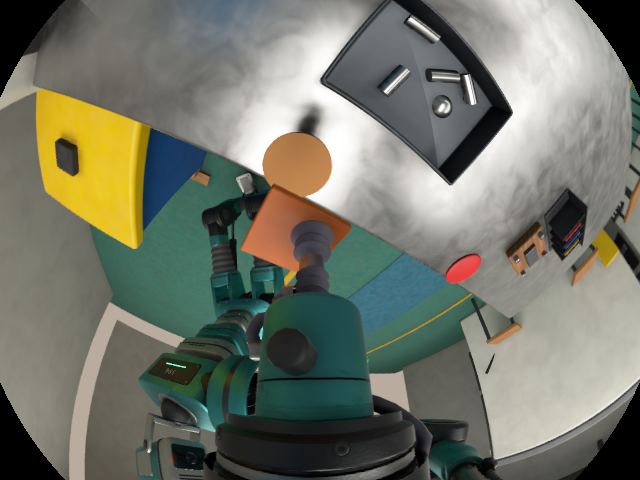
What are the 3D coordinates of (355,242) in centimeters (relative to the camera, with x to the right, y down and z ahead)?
(25.1, 1.8, 147.6)

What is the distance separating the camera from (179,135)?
0.191m

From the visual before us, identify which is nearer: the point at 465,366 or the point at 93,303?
the point at 93,303

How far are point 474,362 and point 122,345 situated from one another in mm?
6443

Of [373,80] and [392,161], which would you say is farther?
[392,161]

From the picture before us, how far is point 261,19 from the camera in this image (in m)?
0.116

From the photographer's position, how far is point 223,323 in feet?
1.838

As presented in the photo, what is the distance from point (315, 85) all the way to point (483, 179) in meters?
0.262

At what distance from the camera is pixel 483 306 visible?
2.392m

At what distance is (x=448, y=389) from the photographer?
3165mm

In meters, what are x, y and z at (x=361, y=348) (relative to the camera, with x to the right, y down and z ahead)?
(0.014, 0.036, 0.063)

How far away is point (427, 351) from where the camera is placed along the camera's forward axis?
3682mm

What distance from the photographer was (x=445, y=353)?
12.197ft

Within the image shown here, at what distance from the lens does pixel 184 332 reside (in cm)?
274.3

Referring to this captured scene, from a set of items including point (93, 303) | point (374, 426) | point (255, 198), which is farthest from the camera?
point (93, 303)

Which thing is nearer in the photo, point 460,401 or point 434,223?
point 434,223

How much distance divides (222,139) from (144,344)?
518.5cm

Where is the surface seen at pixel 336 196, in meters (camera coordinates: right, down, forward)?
(0.021, -0.054, 0.260)

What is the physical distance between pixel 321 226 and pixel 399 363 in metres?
5.283

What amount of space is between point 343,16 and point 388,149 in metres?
0.158

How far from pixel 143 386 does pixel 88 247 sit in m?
2.373

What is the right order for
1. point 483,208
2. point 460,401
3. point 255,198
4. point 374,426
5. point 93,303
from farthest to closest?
point 460,401
point 93,303
point 255,198
point 483,208
point 374,426

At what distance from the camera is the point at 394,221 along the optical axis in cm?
28.8
